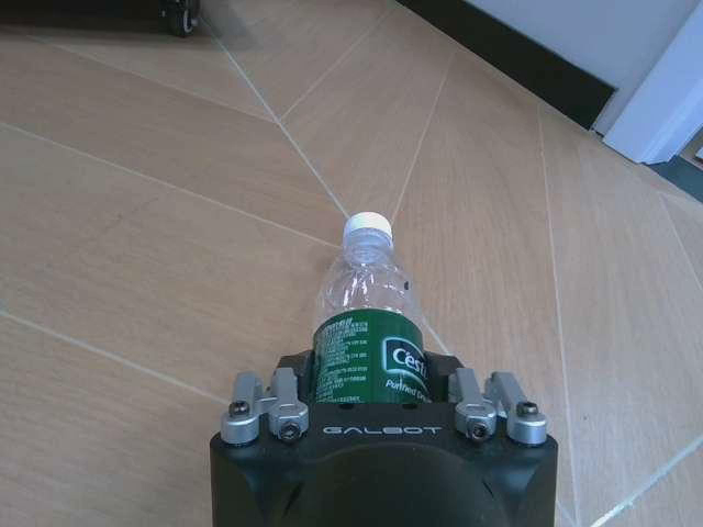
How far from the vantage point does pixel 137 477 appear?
189mm

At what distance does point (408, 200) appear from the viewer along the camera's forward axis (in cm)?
38.2

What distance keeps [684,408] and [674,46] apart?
0.433 metres

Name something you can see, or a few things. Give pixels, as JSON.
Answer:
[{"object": "clear bottle", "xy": [364, 317]}]

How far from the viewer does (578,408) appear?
0.877 ft

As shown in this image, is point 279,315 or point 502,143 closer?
point 279,315

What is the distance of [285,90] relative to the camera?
0.483 m

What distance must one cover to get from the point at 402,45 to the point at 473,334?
554mm

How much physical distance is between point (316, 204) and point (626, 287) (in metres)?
0.277

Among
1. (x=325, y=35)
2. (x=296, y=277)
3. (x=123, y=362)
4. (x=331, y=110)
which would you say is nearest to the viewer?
(x=123, y=362)

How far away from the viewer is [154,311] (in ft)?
0.824

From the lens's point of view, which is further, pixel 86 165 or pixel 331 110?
pixel 331 110

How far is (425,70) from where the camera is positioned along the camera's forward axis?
62.0 cm

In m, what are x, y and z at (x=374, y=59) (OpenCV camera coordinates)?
(0.040, -0.295, 0.608)

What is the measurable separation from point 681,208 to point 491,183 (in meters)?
0.253

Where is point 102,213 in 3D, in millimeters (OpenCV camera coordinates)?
(-169, -37, 296)

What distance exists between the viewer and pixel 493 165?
0.464 meters

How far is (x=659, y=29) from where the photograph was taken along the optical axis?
0.500m
